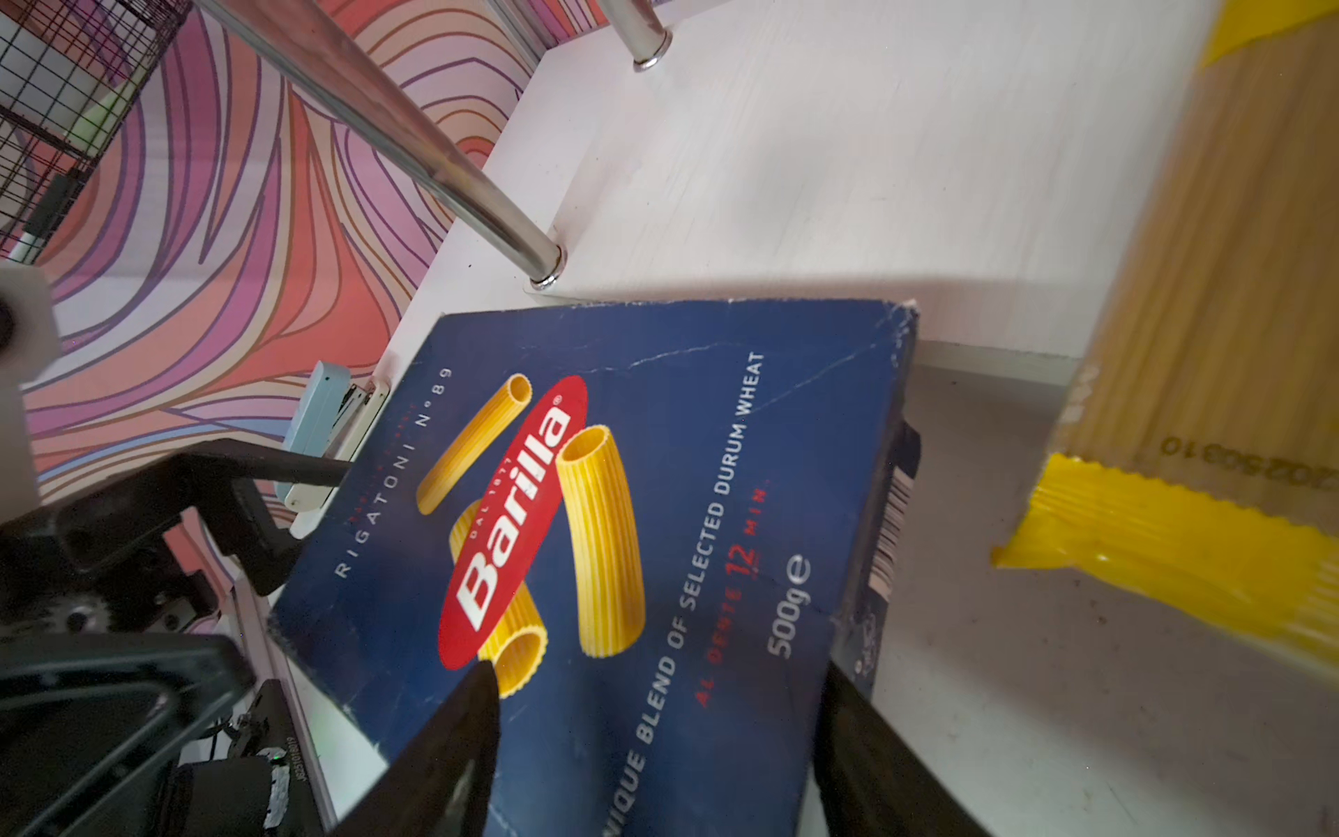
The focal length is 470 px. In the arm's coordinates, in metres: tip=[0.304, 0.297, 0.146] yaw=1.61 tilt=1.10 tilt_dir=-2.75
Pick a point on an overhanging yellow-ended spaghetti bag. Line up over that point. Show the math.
Overhanging yellow-ended spaghetti bag: pixel (1188, 489)
Spot straight below the gripper: (645, 684)
Error right in the picture: about 0.099 m
Error up in the picture: about 0.028 m
Picture right, in the arm's axes = (cos(yaw), sin(yaw)) = (cos(1.61), sin(1.61)) = (-0.039, 0.999)
Picture up, in the arm's axes = (-sin(yaw), cos(yaw)) = (-0.999, -0.039)
Move = error right * picture right + error up * picture up = 0.099 * (-0.039, 0.999) + 0.028 * (-0.999, -0.039) = (-0.032, 0.098) m
New position = tip + move = (0.304, 0.297) + (-0.032, 0.098) = (0.272, 0.395) m
Length of the move = sqrt((-0.032)^2 + 0.098^2) = 0.103 m
Lined up already (within 0.02 m)? 0.103 >= 0.02, so no
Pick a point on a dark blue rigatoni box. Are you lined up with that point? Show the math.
Dark blue rigatoni box: pixel (746, 399)
Spot straight below the gripper: (645, 684)
Error right in the picture: about 0.026 m
Error up in the picture: about 0.059 m
Picture right, in the arm's axes = (cos(yaw), sin(yaw)) = (cos(1.61), sin(1.61)) = (-0.039, 0.999)
Picture up, in the arm's axes = (-sin(yaw), cos(yaw)) = (-0.999, -0.039)
Move = error right * picture right + error up * picture up = 0.026 * (-0.039, 0.999) + 0.059 * (-0.999, -0.039) = (-0.060, 0.024) m
New position = tip + move = (0.304, 0.297) + (-0.060, 0.024) = (0.244, 0.321) m
Length of the move = sqrt((-0.060)^2 + 0.024^2) = 0.065 m
Lined up (within 0.02 m)? 0.065 >= 0.02, so no
